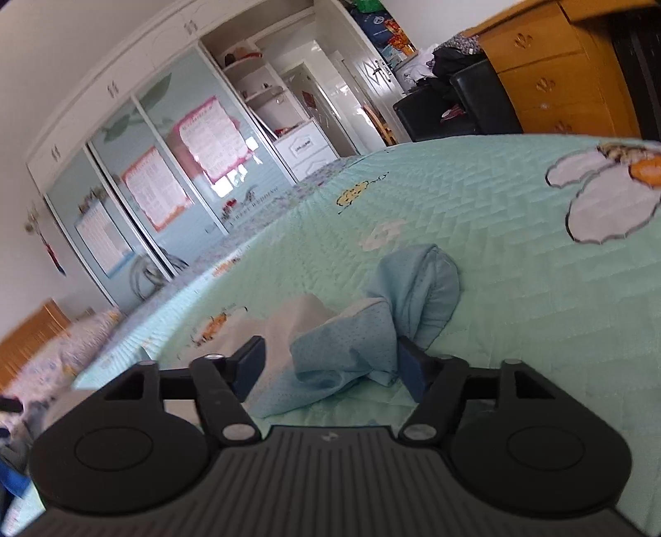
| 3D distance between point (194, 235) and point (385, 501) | 2.6 metres |
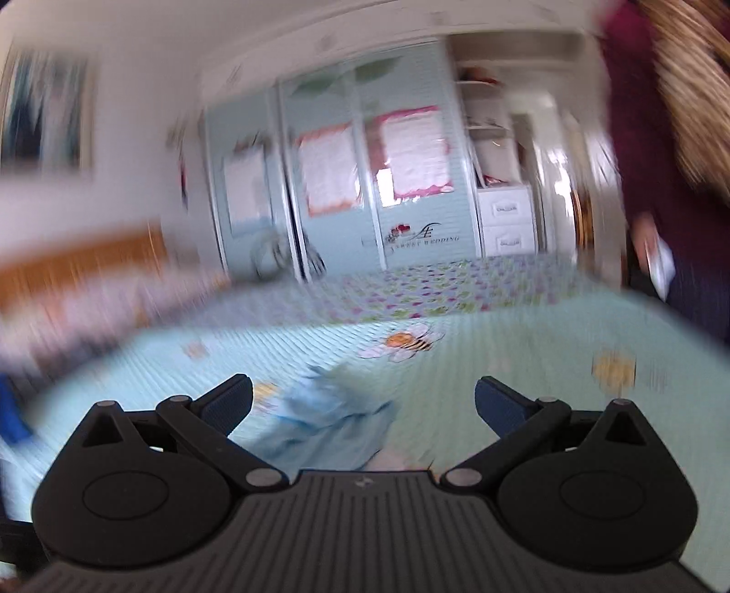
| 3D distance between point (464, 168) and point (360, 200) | 0.8 metres |
